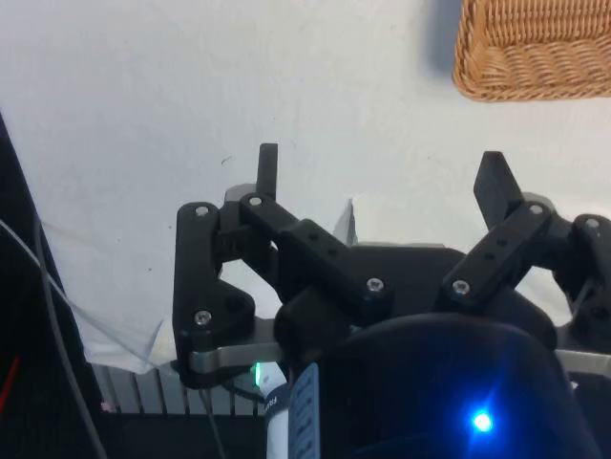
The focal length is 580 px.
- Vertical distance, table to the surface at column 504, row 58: 2.4 centimeters
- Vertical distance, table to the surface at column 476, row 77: 5.0 centimeters
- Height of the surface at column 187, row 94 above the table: 0.0 centimeters
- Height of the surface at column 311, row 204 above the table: 0.0 centimeters
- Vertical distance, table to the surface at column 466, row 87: 6.0 centimeters
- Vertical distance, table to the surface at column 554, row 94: 6.4 centimeters
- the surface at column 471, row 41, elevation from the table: 5.8 centimeters
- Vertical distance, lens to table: 51.8 centimeters
